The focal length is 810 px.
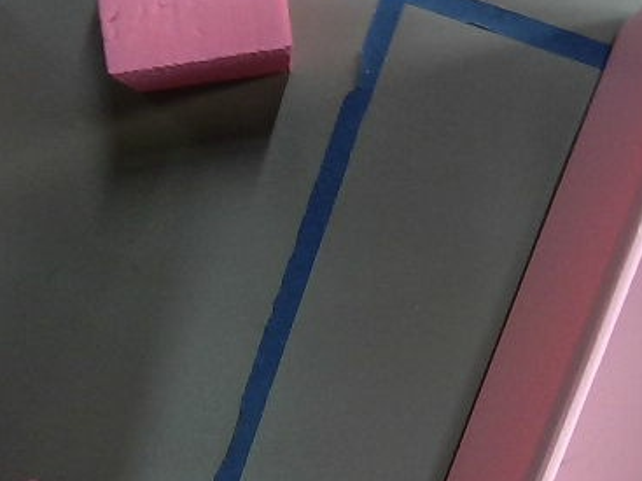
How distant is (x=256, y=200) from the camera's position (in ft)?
1.05

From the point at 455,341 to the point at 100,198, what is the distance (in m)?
0.15

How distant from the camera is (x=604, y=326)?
0.736ft

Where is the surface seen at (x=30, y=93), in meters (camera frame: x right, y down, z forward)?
(-0.114, -0.058, 0.312)

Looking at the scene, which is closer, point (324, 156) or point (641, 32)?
point (641, 32)

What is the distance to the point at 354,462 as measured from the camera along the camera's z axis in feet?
1.08

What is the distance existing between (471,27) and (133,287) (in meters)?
0.17

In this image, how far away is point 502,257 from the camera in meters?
0.32

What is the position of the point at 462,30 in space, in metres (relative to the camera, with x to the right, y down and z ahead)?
(0.055, -0.082, 0.317)

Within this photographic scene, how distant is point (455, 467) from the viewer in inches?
12.62

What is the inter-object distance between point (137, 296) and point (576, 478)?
191 mm

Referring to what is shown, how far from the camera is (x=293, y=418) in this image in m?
0.33

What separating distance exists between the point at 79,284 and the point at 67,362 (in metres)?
0.03

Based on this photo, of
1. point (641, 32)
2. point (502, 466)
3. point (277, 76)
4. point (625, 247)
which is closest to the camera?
point (625, 247)

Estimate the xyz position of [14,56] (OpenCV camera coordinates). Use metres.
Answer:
(-0.119, -0.072, 0.311)

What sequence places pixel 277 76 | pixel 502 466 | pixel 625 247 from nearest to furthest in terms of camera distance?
pixel 625 247 < pixel 502 466 < pixel 277 76

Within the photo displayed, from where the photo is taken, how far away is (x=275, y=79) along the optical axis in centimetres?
31.5

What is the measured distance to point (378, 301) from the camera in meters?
0.32

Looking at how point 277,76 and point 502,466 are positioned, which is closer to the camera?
point 502,466

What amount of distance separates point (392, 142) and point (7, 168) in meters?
0.15

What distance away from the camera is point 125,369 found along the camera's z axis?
1.057 feet

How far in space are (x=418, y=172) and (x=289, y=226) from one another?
5.5 centimetres
